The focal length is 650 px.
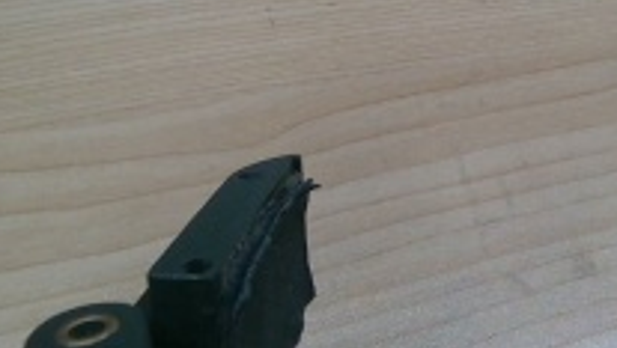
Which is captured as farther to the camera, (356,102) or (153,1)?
(153,1)

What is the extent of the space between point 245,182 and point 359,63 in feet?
0.32

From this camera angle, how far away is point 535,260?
14.2 centimetres

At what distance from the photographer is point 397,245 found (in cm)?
14.8

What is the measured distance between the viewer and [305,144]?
6.60 inches

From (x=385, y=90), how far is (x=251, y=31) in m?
0.04

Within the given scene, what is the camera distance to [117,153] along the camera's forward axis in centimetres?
17.2

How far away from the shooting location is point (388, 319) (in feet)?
0.45

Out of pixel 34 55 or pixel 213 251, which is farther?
pixel 34 55

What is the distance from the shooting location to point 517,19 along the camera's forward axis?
186mm

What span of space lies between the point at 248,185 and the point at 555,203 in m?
0.09

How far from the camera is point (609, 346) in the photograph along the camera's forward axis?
129 millimetres

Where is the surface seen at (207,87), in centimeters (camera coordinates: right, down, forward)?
(-2.7, -2.4, 18.2)

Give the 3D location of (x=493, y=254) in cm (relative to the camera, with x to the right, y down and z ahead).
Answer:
(4.2, 1.9, 14.4)

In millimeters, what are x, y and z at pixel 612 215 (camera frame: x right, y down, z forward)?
(73, 10, 146)

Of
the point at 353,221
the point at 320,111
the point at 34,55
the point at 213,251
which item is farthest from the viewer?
the point at 34,55

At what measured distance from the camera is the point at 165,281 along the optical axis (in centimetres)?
7.1

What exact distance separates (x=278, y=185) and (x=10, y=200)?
0.329 ft

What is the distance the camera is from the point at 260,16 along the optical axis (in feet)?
0.65

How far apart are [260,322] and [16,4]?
0.17m

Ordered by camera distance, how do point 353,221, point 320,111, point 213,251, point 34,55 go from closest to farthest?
point 213,251 → point 353,221 → point 320,111 → point 34,55

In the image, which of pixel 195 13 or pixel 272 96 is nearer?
pixel 272 96

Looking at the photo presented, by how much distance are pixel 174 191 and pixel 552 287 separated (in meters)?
0.09
